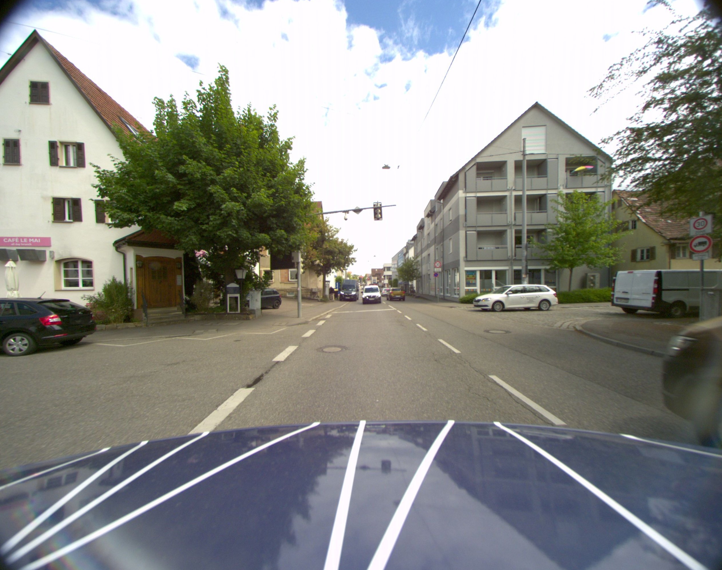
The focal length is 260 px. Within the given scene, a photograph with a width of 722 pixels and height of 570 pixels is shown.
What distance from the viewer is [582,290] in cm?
1964

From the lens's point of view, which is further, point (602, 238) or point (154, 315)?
point (602, 238)

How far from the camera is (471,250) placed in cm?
2188

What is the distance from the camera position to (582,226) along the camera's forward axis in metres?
18.5

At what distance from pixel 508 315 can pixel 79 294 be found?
67.4 feet

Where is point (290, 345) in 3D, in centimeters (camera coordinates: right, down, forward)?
(-212, 181, 780)

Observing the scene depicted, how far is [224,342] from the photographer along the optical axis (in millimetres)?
8571

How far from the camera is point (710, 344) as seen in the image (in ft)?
20.0

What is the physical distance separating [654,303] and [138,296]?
2148 centimetres

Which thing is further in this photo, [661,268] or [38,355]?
[661,268]

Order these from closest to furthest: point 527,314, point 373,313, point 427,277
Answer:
point 527,314, point 373,313, point 427,277

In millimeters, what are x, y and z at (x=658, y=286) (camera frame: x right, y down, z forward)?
(11594, 45, 10086)

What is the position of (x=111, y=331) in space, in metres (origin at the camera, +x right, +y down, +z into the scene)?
(-9.83, 1.83, 10.32)

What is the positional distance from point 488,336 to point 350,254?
20.4 m

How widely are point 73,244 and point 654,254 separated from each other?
3430 centimetres

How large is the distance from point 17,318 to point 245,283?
7.54 meters

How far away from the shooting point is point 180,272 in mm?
12823

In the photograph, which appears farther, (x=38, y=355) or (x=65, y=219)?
(x=65, y=219)

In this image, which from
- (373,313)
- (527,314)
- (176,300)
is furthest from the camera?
(373,313)

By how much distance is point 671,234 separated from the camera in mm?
17847

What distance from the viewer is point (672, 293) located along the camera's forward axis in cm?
1011

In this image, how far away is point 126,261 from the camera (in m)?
12.0

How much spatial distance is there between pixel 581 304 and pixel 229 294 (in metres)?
22.1
